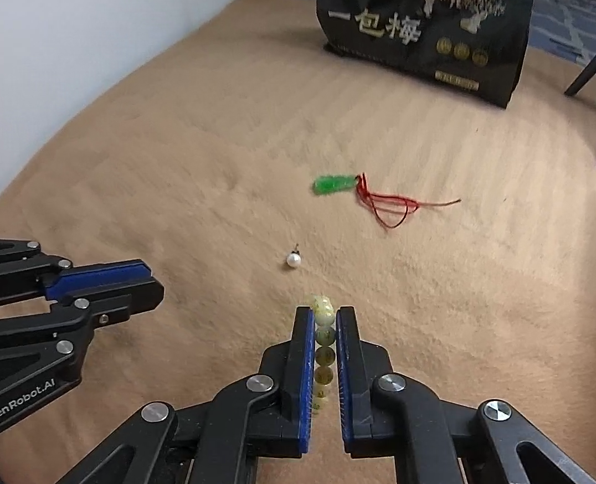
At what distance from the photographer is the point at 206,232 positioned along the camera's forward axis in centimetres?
23.5

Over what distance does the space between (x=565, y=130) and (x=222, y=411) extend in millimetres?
372

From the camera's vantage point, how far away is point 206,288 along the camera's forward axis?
211mm

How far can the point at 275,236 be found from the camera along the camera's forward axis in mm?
225

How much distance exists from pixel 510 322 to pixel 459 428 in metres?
0.14

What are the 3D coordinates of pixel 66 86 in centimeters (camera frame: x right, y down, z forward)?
(-32.5, -20.7, 35.4)

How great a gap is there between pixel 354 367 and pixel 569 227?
0.22 metres

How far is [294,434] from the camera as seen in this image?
0.207 feet

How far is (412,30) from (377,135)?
137mm

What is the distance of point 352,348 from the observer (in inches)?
3.59

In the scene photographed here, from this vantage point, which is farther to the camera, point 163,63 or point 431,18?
point 163,63

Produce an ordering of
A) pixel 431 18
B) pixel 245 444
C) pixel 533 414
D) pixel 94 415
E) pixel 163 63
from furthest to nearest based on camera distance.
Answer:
pixel 163 63, pixel 431 18, pixel 94 415, pixel 533 414, pixel 245 444

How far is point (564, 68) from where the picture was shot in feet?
1.05

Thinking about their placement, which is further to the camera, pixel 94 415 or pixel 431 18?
pixel 431 18

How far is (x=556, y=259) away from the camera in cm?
18.2

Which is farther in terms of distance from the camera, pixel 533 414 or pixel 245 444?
pixel 533 414

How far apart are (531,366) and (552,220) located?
0.12 meters

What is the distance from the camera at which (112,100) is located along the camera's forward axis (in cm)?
37.7

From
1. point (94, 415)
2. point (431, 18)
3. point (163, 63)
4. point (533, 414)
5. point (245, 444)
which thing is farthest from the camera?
point (163, 63)

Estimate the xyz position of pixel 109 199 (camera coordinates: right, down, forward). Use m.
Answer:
(-0.170, -0.036, 0.272)

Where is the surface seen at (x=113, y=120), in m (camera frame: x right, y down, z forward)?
(-0.223, -0.141, 0.346)

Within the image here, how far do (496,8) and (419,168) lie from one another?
180 mm

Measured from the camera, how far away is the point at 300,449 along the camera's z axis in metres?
0.06
